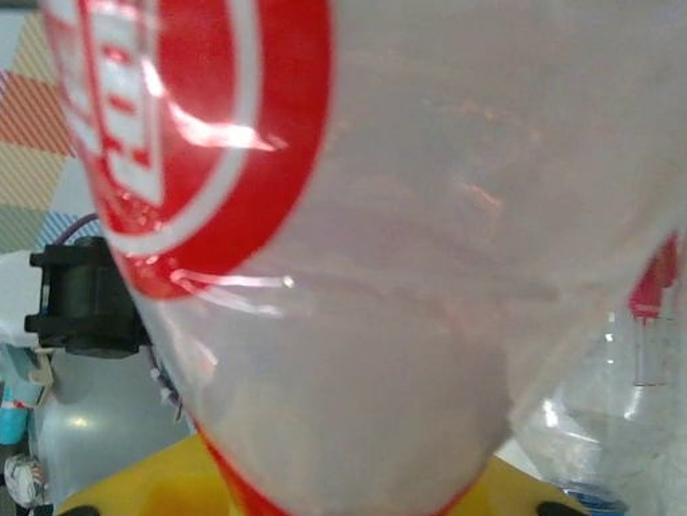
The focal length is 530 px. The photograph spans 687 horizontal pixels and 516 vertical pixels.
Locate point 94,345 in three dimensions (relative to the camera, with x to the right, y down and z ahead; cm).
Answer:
(-18.3, 6.4, 37.5)

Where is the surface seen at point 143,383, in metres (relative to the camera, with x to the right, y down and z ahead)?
(-0.215, 0.136, 0.555)

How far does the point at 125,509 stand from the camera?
0.200 ft

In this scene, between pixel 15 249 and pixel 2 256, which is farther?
pixel 15 249

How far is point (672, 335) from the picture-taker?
18.0 centimetres

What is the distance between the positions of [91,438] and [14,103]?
1.335 feet

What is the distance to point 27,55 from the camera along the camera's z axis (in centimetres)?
54.2

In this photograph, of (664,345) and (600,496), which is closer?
(664,345)

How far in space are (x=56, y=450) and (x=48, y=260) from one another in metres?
0.47

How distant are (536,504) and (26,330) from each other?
1.228ft

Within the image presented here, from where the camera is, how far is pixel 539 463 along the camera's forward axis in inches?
8.27

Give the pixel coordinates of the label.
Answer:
(173, 98)

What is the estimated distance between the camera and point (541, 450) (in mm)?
209

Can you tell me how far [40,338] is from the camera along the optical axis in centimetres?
35.4

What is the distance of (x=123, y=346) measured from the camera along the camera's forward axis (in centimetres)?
39.2

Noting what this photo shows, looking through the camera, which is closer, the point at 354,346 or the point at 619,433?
the point at 354,346

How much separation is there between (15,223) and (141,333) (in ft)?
1.23

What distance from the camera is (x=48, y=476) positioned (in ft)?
2.34
